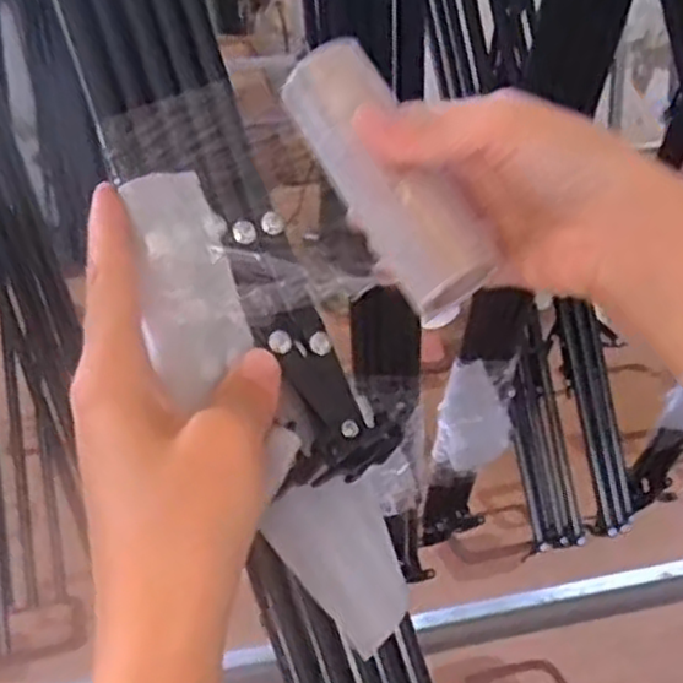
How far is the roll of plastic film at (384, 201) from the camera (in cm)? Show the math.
Edges: (303, 57), (468, 298)
Real size ≈ 11.1 cm
Apparent size = sqrt((468 - 303)^2 + (298 - 57)^2) = 292 px
Focal length ≈ 880 px
Distance = focal length * real size / apparent size = 880 * 11.1 / 292 = 33.5 cm
